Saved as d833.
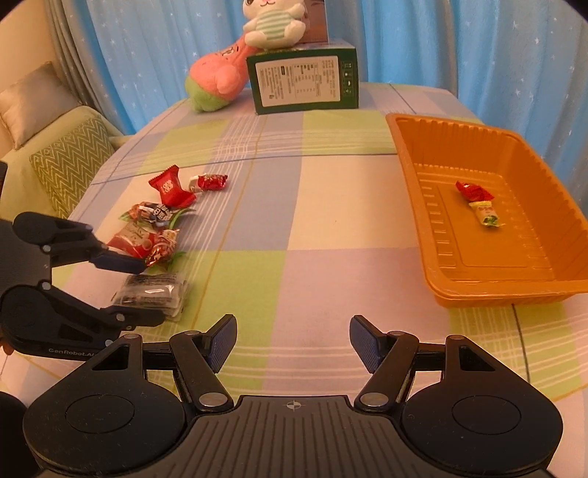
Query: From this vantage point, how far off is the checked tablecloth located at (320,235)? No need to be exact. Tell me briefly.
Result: Somewhere near 27 cm.
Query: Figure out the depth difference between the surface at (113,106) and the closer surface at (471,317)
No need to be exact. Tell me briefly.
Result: 86 cm behind.
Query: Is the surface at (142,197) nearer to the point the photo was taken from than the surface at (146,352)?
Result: nope
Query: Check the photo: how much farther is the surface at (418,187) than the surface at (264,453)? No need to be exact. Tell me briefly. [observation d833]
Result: Something like 17 cm.
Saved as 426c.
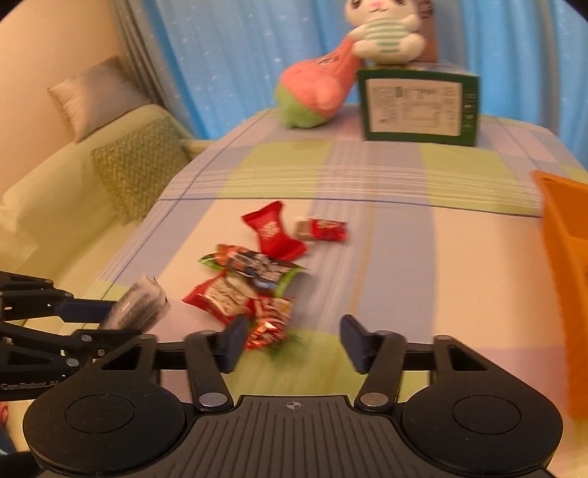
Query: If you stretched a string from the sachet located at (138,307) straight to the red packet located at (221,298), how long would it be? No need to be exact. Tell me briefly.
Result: Just about 7 cm.
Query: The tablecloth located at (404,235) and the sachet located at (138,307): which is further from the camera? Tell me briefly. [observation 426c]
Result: Farther: the tablecloth
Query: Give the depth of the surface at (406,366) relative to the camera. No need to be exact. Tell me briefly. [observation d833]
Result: 7 cm from the camera.
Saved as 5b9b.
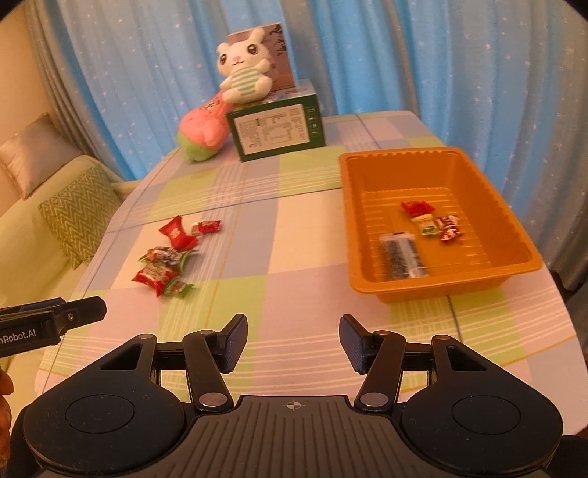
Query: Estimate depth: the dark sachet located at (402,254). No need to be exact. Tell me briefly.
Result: I'd estimate 31 cm.
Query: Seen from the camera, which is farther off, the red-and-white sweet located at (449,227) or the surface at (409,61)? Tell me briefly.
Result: I think the surface at (409,61).
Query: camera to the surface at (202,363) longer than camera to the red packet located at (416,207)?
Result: nope
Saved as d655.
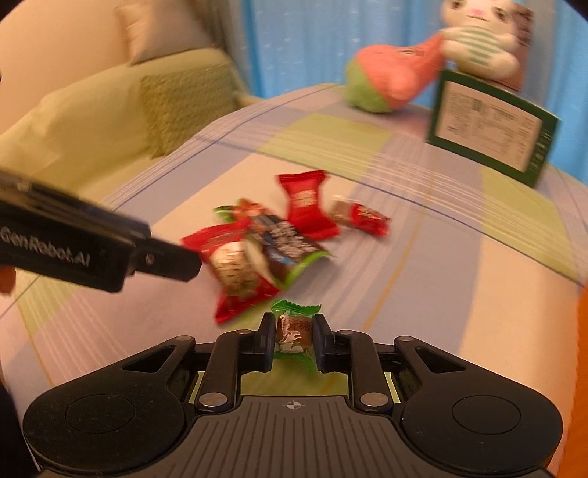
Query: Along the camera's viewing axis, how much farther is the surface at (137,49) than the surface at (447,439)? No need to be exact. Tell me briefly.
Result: The surface at (137,49) sits 77 cm further back.
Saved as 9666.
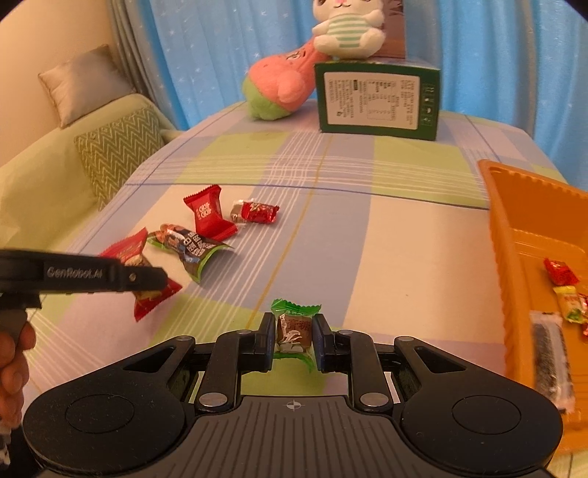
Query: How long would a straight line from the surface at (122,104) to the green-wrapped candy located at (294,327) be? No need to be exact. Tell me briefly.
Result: Approximately 141 cm.
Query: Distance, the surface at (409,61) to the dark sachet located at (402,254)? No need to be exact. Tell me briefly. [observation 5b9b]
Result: That's roughly 63 cm.
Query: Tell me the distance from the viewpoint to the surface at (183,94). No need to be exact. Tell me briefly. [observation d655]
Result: Looks like 91 cm.
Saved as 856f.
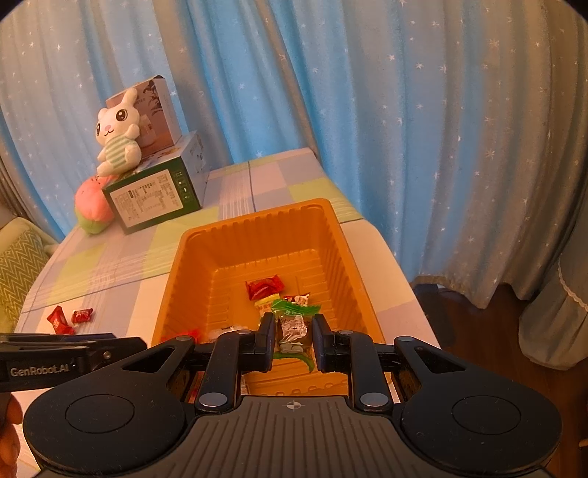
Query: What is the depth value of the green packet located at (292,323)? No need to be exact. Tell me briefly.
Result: Approximately 13 cm.
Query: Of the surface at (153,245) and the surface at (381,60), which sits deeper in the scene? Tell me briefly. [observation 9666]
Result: The surface at (381,60) is the farther one.
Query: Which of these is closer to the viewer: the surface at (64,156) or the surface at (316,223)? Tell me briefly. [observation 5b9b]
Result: The surface at (316,223).
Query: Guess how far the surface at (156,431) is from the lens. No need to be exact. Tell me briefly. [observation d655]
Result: It's roughly 4 cm from the lens.
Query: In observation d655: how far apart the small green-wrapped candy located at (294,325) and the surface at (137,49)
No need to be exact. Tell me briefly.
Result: Best guess: 134 cm.
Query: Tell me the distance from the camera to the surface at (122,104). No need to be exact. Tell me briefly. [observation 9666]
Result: I'd say 100 cm.
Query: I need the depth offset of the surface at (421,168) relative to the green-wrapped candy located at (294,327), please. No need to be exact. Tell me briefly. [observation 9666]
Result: Around 21 cm, I think.
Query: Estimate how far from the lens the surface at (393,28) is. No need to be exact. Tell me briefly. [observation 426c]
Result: It's 30 cm away.
